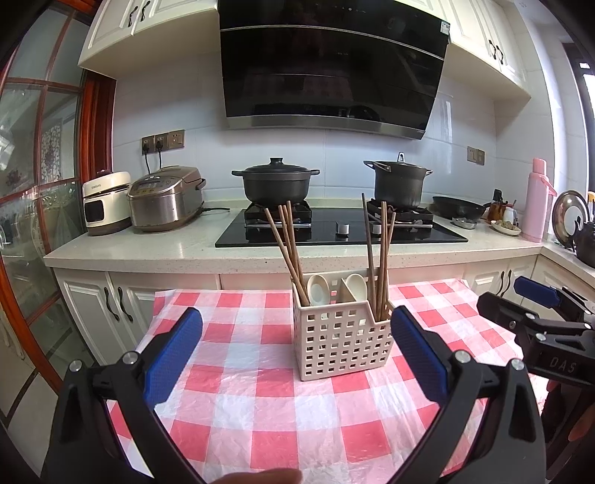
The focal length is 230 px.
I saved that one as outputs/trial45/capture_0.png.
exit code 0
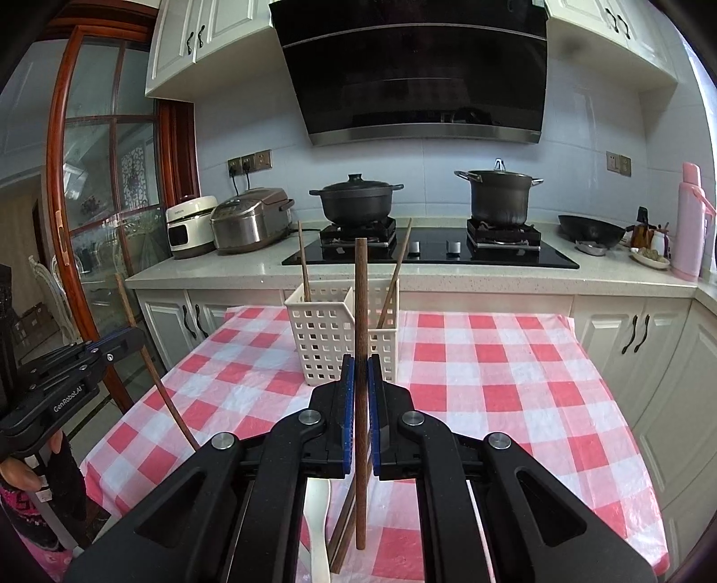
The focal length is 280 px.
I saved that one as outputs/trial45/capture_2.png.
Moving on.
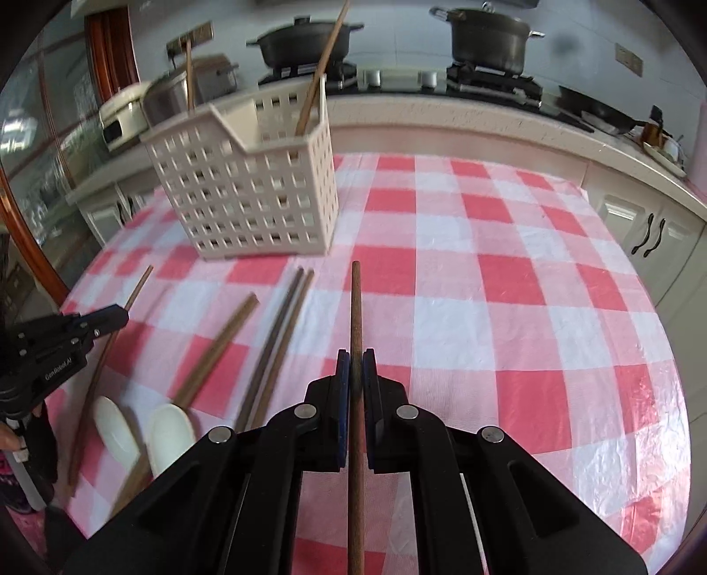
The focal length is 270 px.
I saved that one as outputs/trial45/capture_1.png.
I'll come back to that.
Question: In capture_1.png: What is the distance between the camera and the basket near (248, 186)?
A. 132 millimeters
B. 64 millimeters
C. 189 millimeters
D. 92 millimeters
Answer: C. 189 millimeters

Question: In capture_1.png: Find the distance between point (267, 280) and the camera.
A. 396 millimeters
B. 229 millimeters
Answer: B. 229 millimeters

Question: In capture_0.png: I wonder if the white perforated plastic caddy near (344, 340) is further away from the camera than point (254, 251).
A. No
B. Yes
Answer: A. No

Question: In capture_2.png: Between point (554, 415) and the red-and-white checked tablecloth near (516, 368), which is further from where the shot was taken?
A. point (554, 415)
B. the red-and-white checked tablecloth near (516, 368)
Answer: B. the red-and-white checked tablecloth near (516, 368)

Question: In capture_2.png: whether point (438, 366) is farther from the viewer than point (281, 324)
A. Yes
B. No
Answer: B. No

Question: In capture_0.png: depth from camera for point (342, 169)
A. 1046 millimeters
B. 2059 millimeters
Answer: A. 1046 millimeters

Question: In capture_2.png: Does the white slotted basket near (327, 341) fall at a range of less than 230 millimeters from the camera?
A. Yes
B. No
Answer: B. No

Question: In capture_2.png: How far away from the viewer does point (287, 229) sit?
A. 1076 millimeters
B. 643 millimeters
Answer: A. 1076 millimeters

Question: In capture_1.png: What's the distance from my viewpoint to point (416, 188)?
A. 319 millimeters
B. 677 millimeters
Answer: A. 319 millimeters

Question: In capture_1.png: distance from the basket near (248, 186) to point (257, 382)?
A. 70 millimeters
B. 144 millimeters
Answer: B. 144 millimeters

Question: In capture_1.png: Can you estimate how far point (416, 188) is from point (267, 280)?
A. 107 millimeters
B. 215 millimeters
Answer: B. 215 millimeters

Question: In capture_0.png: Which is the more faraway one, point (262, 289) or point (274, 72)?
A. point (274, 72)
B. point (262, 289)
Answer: A. point (274, 72)

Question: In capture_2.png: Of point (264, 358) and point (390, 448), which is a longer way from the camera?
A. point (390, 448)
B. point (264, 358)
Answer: B. point (264, 358)

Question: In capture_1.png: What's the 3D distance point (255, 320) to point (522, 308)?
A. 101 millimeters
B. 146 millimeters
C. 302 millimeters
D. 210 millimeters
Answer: D. 210 millimeters

